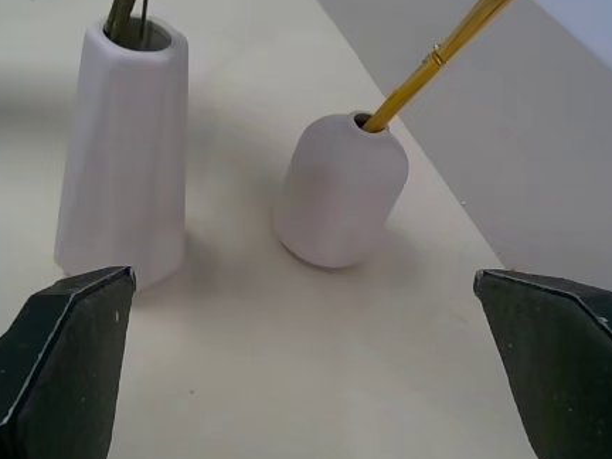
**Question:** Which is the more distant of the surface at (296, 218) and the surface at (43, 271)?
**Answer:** My answer is the surface at (296, 218).

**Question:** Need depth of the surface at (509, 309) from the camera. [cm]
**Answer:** Around 10 cm.

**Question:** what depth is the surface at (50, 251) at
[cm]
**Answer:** Around 32 cm.

